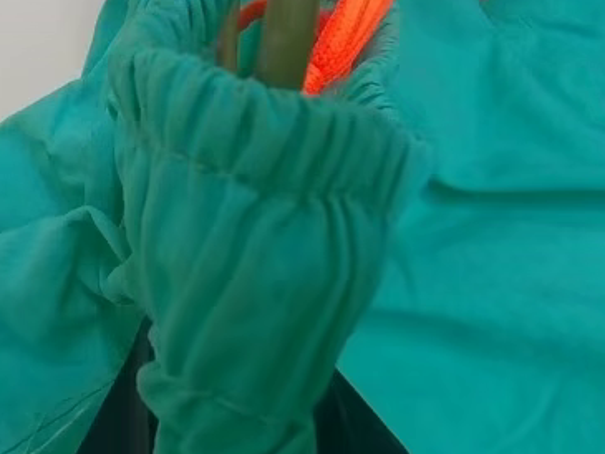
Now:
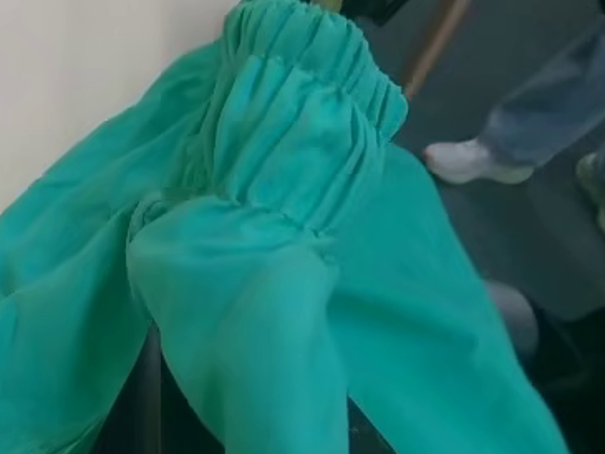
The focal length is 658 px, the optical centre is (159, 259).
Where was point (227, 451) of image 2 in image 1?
moved
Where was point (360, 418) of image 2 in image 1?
on the gripper
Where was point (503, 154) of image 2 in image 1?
out of view
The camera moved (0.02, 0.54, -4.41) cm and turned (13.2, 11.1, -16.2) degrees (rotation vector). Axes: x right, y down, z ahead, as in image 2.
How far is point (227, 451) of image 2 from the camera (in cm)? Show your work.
Same point in image 1: it moved, so can't triangulate
Depth by eye: about 6.3 cm
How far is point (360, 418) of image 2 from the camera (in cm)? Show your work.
Same point in image 1: it moves with the camera, so can't triangulate
Depth by eye: about 6.4 cm
